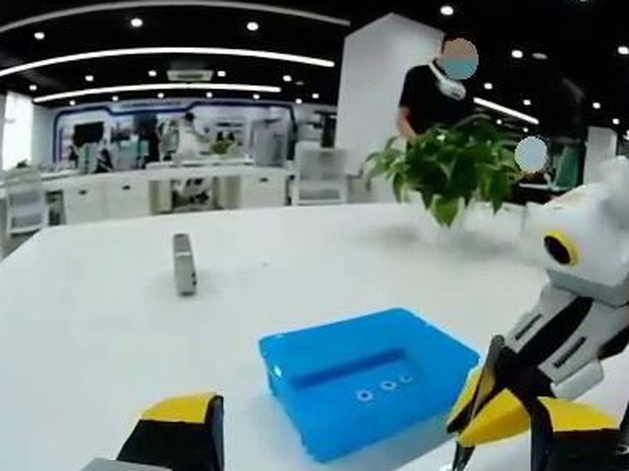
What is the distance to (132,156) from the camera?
15.837ft

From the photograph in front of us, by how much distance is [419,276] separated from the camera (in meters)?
0.59

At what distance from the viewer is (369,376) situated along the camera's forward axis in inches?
12.29

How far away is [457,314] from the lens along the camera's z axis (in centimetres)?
44.2

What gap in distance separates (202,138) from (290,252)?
16.055 feet

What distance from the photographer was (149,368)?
1.026ft

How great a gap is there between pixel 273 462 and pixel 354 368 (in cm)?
14.2

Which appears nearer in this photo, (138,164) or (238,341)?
(238,341)

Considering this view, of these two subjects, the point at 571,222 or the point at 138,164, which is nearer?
the point at 571,222

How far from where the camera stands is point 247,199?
9.270ft

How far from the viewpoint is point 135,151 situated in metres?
4.83

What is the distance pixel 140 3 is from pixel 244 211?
11.385 ft

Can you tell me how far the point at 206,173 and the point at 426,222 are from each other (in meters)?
2.44

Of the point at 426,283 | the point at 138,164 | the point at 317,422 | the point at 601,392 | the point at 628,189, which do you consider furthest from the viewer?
the point at 138,164

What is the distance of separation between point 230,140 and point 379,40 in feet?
9.34

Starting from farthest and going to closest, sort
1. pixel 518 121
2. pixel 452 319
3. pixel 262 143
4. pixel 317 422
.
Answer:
pixel 518 121
pixel 262 143
pixel 452 319
pixel 317 422

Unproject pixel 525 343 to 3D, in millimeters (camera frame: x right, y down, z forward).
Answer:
(135, 72, 179)

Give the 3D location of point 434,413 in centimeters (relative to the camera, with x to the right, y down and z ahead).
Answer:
(10.1, 16.0, 25.4)

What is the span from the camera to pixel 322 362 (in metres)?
0.32

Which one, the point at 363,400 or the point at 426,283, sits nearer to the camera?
the point at 363,400

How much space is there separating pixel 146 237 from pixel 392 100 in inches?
115.68

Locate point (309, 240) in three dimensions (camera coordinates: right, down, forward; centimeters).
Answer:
(-1.2, 1.2, 80.8)

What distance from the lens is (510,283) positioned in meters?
0.55
